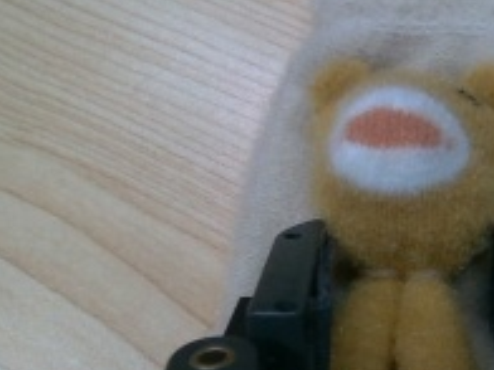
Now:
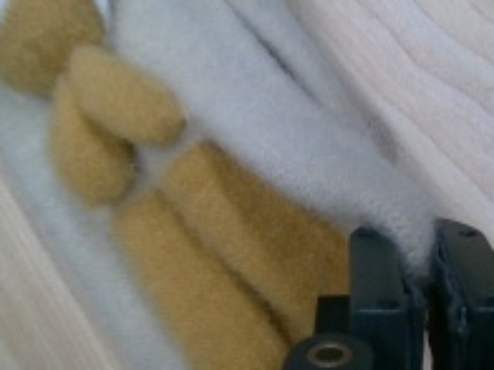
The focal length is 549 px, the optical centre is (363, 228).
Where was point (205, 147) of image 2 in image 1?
out of view
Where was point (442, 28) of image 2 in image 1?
out of view
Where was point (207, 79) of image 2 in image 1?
out of view
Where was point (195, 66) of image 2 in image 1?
out of view
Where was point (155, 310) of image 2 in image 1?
out of view
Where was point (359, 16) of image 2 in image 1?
out of view
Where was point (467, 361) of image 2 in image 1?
on the gripper
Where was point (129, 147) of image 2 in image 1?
out of view
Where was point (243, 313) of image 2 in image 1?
out of view
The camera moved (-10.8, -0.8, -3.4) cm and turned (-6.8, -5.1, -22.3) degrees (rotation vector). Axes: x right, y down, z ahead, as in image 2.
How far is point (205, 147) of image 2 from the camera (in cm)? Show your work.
Match in image 1: out of view, so can't triangulate
Estimated depth: about 11.1 cm
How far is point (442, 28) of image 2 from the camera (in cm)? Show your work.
Match in image 1: out of view, so can't triangulate
Estimated depth: about 17.2 cm
